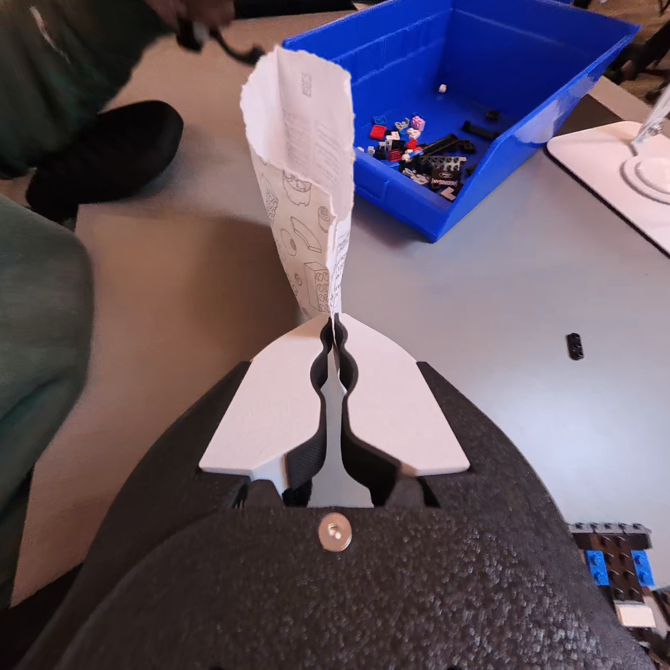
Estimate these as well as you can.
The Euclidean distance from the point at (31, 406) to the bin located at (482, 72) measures 57.9 centimeters.
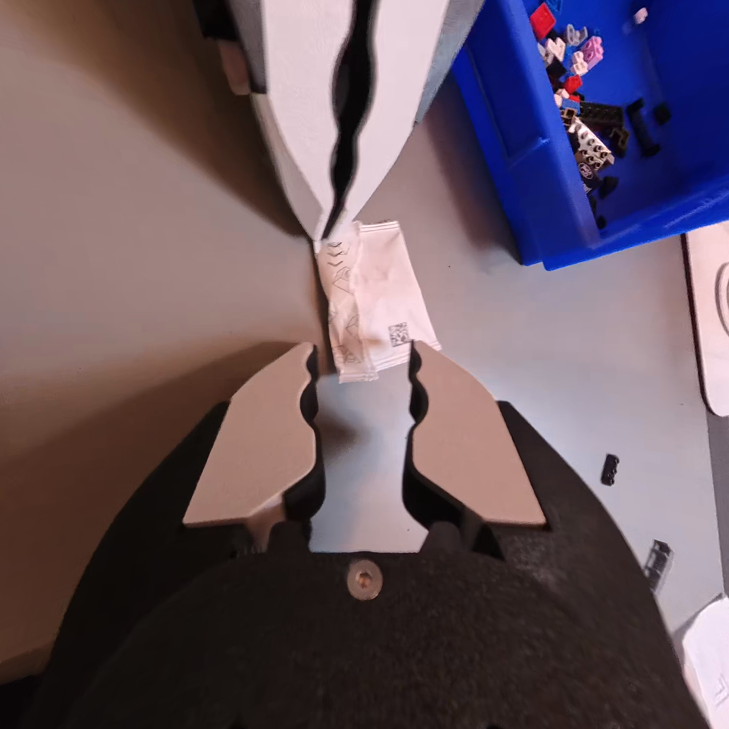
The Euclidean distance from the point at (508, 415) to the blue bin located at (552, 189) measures 14.0 centimeters.
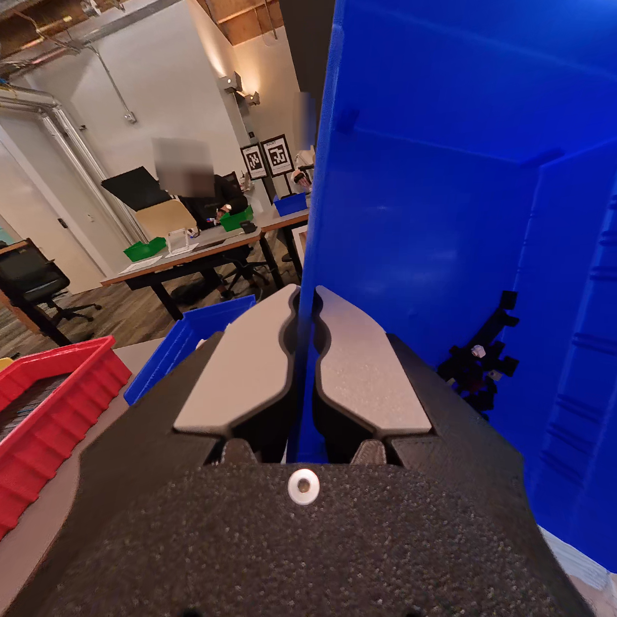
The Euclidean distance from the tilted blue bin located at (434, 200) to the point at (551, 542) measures 31.7 centimeters.
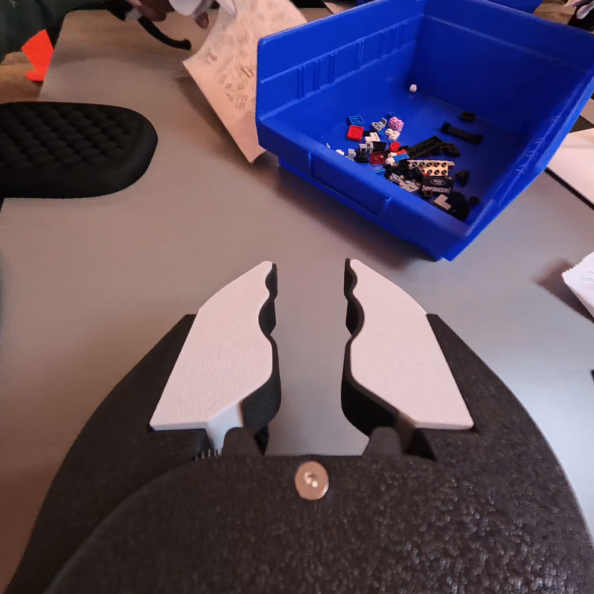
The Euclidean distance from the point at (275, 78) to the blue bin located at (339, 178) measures 10.2 centimeters.
